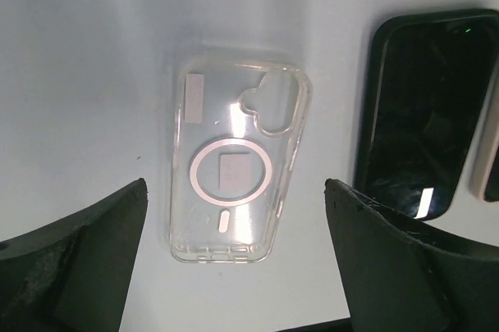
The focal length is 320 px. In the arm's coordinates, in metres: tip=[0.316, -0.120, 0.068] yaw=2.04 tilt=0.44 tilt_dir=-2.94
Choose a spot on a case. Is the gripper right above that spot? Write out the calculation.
Case: pixel (240, 113)
Where the gripper would land: (224, 138)
Error right in the picture ≈ 0.010 m
Error up in the picture ≈ 0.016 m
Picture right, in the arm's axes = (cos(yaw), sin(yaw)) = (cos(2.04), sin(2.04)) = (-0.452, 0.892)
Picture up, in the arm's axes = (-sin(yaw), cos(yaw)) = (-0.892, -0.452)
Move = error right × picture right + error up × picture up = 0.010 × (-0.452, 0.892) + 0.016 × (-0.892, -0.452) = (-0.019, 0.002) m
Target = tip + move = (0.316, -0.120) + (-0.019, 0.002) = (0.297, -0.118) m
Distance to move = √((-0.019)² + 0.002²) = 0.019 m
Lined up (within 0.02 m)? 0.019 < 0.02, so yes
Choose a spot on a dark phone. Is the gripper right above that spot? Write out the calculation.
Dark phone: pixel (432, 61)
Where the gripper would land: (224, 138)
Error right in the picture ≈ 0.121 m
Error up in the picture ≈ 0.046 m
Picture right, in the arm's axes = (cos(yaw), sin(yaw)) = (cos(2.04), sin(2.04)) = (-0.452, 0.892)
Picture up, in the arm's axes = (-sin(yaw), cos(yaw)) = (-0.892, -0.452)
Move = error right × picture right + error up × picture up = 0.121 × (-0.452, 0.892) + 0.046 × (-0.892, -0.452) = (-0.096, 0.087) m
Target = tip + move = (0.316, -0.120) + (-0.096, 0.087) = (0.220, -0.033) m
Distance to move = √((-0.096)² + 0.087²) = 0.130 m
Lined up (within 0.02 m)? 0.130 ≥ 0.02, so no
